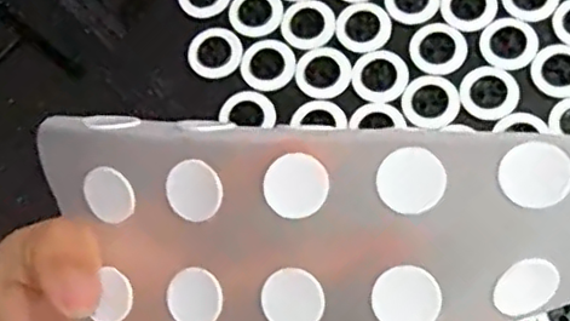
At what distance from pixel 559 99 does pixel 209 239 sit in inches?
8.89

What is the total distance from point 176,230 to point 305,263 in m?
0.04

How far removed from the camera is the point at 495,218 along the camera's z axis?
189 millimetres

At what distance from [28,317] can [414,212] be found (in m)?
0.13

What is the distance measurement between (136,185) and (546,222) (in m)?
0.12

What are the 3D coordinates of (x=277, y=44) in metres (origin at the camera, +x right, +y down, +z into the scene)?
(-0.004, -0.060, 0.394)

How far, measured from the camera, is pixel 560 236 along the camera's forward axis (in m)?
0.19

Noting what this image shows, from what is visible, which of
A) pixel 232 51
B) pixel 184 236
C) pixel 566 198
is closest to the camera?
pixel 566 198

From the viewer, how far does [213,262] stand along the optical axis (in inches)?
8.42

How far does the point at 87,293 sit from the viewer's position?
0.21 metres

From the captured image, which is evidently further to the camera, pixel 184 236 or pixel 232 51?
pixel 232 51

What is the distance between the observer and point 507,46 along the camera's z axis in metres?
0.38

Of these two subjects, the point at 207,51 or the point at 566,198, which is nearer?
the point at 566,198

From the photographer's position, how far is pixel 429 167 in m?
0.20

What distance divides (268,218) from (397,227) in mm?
36

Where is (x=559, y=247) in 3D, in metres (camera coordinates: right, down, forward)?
(0.069, 0.022, 0.187)

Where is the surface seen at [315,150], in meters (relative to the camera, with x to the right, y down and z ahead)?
(0.008, -0.003, 0.205)

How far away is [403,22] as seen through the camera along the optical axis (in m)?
0.39

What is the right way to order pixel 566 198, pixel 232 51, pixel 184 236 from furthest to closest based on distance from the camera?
1. pixel 232 51
2. pixel 184 236
3. pixel 566 198

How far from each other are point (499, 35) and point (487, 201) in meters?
0.21

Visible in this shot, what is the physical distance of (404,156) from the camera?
197 millimetres

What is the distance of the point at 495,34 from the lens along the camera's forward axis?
1.252ft

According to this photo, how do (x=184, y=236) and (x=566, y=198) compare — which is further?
(x=184, y=236)
